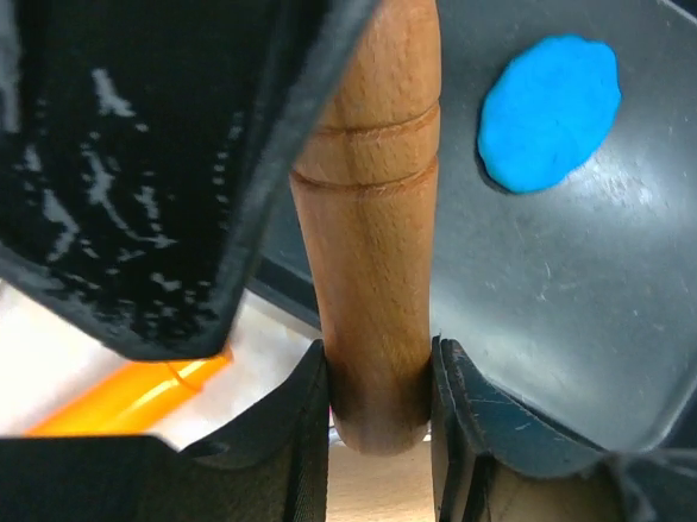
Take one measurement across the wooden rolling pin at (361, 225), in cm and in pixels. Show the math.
Physical size ≈ 2.5 cm
Edge pixels: (301, 224), (432, 228)
Size in the image = √((432 - 301)² + (228 - 224)²) = 131 px
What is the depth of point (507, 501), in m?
0.072
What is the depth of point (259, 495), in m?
0.062
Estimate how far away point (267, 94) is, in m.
0.045
